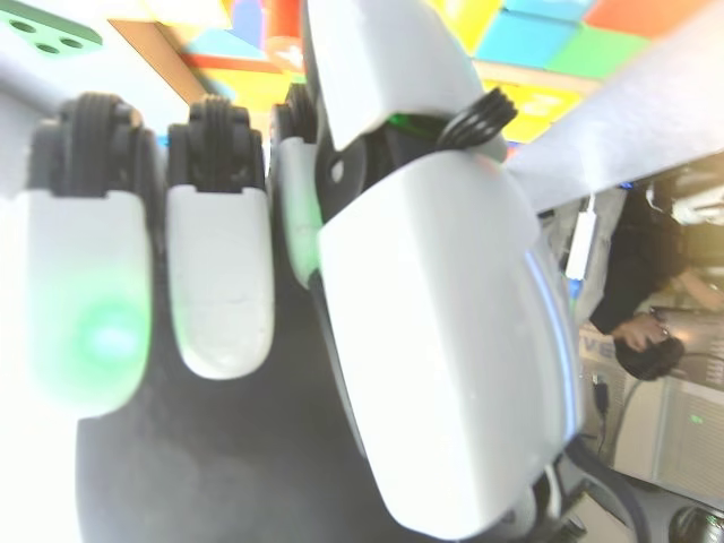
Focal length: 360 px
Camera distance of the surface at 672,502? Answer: That's 43.9 centimeters.
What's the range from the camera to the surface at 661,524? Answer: Somewhere near 43.9 centimeters.
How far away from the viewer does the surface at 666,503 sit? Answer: Its depth is about 44.1 centimeters.
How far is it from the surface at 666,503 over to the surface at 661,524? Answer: I get 2.7 centimeters.
